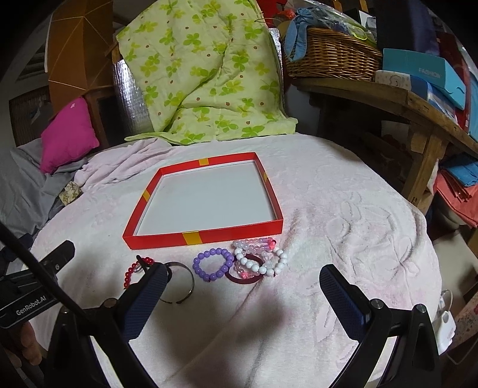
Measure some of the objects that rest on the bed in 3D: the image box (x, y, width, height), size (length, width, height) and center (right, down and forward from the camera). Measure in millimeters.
purple bead bracelet: [192, 248, 42, 34], [52, 52, 16], [-36, 95, 238] mm

